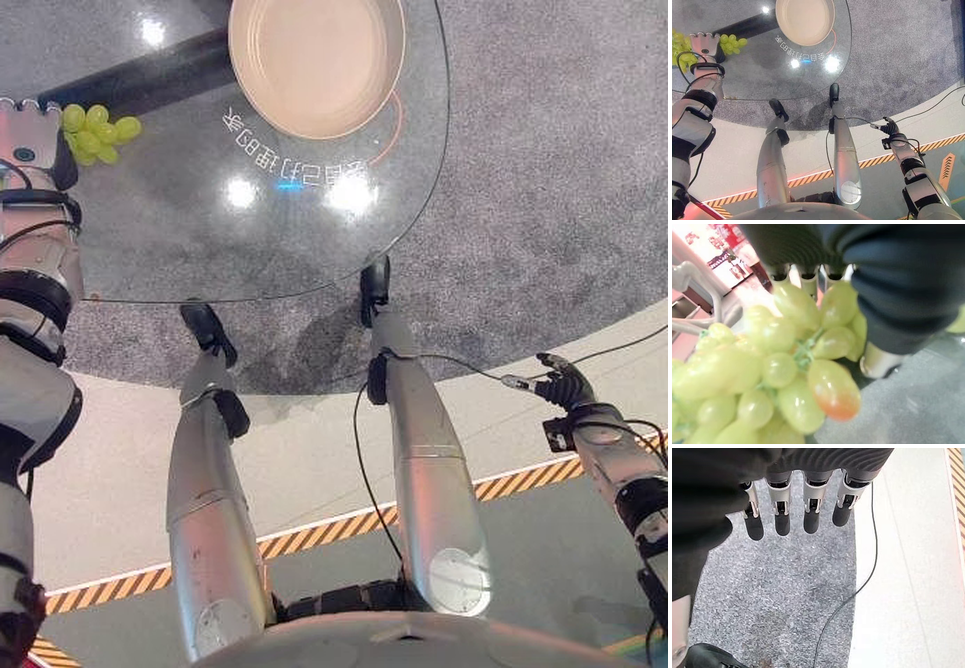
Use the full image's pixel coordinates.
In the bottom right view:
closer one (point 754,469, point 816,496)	point 754,469
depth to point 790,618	52.9 cm
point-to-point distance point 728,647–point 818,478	46.7 cm
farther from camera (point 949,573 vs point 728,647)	point 949,573
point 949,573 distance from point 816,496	78.7 cm
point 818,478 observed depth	14.4 cm
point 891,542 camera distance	76.6 cm
